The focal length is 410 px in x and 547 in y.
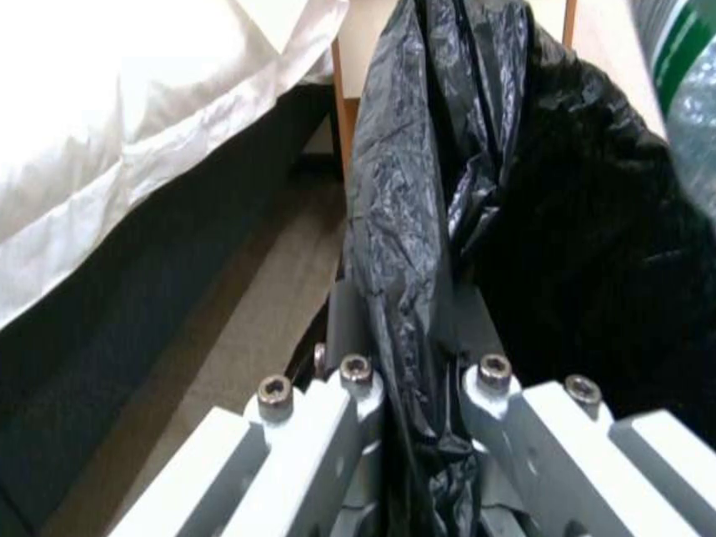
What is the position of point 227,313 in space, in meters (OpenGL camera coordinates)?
(-0.266, -0.067, -0.821)

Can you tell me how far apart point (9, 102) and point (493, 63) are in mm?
289

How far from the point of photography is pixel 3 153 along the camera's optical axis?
245mm

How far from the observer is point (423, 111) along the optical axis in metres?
0.127

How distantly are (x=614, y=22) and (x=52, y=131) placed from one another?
2.442 feet

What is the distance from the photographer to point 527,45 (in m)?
0.141

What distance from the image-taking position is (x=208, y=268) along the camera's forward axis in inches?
21.43

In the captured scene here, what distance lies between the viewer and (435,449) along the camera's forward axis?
95mm

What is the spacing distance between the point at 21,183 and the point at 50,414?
6.59 inches

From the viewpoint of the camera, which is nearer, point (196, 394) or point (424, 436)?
point (424, 436)

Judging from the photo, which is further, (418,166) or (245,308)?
(245,308)

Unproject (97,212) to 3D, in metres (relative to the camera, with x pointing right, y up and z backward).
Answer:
(-0.208, 0.034, -0.322)

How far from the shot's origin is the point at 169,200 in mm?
456

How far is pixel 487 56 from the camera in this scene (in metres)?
0.136

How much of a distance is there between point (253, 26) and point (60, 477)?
39.2cm

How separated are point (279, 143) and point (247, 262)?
0.295 metres

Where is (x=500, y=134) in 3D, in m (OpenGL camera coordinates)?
(0.047, 0.034, -0.135)

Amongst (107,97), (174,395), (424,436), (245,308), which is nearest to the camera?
(424,436)

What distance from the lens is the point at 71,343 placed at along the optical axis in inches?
14.01

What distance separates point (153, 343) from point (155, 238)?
0.088 metres

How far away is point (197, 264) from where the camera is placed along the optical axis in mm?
521

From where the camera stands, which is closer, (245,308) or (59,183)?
(59,183)

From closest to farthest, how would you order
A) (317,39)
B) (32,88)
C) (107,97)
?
(32,88)
(107,97)
(317,39)
